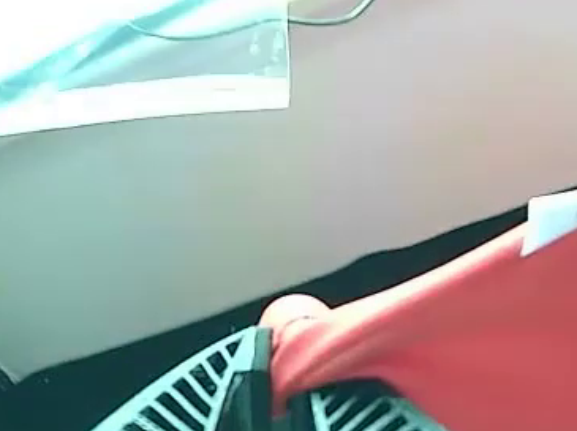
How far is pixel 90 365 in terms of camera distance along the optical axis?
0.71m

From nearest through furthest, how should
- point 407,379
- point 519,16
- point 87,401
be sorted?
point 407,379
point 519,16
point 87,401

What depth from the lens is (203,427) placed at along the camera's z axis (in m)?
0.11

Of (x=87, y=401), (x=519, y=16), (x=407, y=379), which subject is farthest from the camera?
(x=87, y=401)

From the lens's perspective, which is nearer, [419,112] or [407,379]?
[407,379]

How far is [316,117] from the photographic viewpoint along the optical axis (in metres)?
0.53

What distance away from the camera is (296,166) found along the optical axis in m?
0.55

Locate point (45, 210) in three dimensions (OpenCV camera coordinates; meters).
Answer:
(-0.194, -0.004, 0.585)

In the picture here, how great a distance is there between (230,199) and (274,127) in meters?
0.07

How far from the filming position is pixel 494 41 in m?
0.49

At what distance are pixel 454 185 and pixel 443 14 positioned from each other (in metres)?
0.14

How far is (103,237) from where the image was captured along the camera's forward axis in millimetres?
600

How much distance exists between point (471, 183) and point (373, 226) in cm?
8.6

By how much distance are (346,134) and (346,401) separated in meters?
0.43

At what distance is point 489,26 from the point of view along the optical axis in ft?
1.59

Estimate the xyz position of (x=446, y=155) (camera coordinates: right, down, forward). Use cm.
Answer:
(12.0, -4.6, 54.1)

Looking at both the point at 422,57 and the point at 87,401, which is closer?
the point at 422,57

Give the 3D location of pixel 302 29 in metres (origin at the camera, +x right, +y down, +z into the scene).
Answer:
(0.010, -0.127, 0.493)

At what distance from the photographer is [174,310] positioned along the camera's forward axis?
0.65 m

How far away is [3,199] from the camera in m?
0.58

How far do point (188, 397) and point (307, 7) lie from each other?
0.41 metres

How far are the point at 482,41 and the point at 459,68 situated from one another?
2.4 centimetres
